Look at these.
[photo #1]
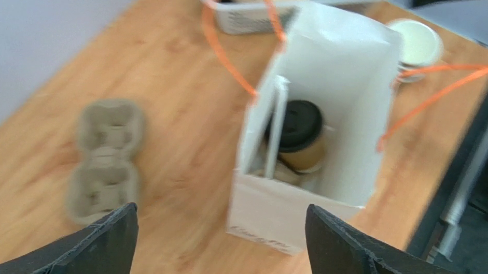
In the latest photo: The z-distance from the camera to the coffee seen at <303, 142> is 466 millimeters.
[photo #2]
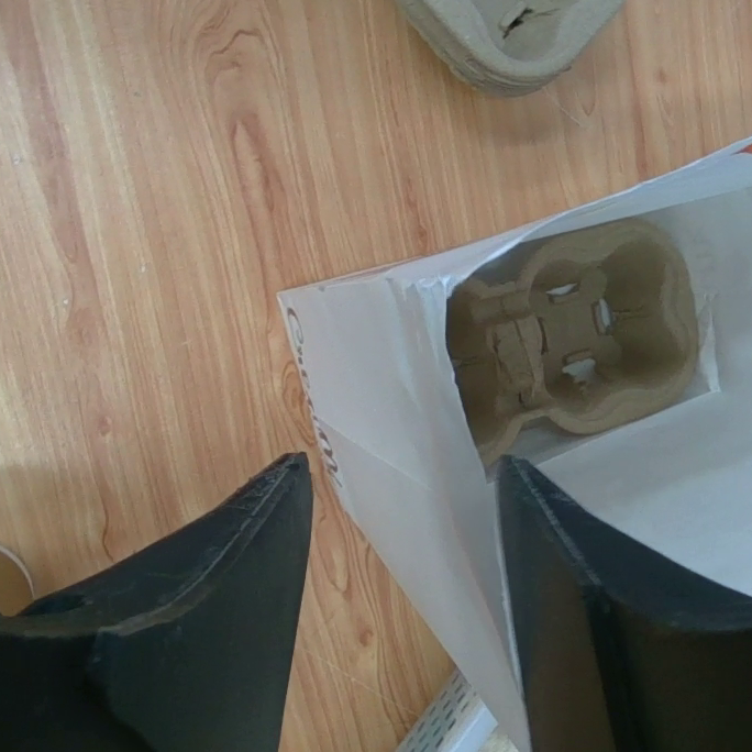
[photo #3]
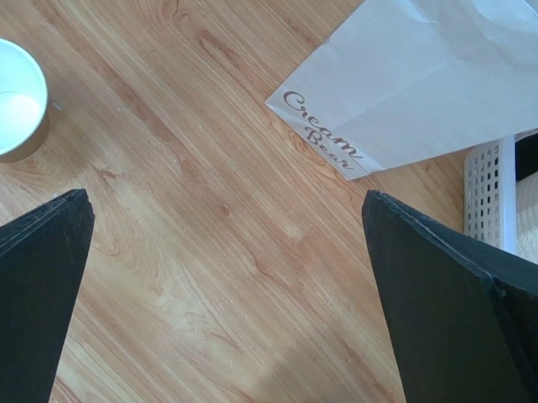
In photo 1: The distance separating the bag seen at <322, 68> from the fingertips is 343 millimeters.
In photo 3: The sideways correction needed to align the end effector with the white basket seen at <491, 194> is 227 millimeters right.
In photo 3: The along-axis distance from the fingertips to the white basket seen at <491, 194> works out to 150 millimeters.
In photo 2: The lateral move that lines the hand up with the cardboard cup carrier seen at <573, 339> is 95 millimeters right.
